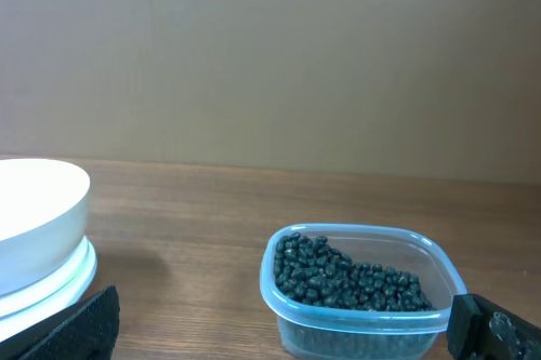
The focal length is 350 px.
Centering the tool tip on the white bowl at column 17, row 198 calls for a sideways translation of 0.289 metres left.
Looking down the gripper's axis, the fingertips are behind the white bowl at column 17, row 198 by 0.253 metres.
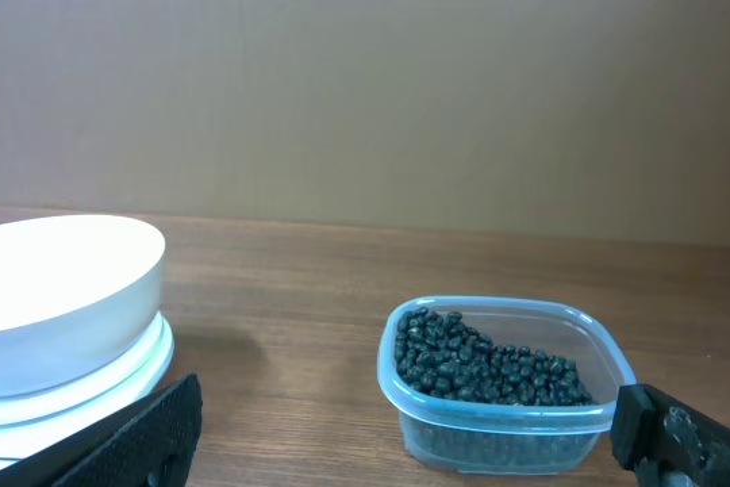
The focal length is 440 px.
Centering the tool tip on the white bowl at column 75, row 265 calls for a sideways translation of 0.289 metres left.
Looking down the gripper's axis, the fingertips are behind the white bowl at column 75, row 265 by 0.253 metres.
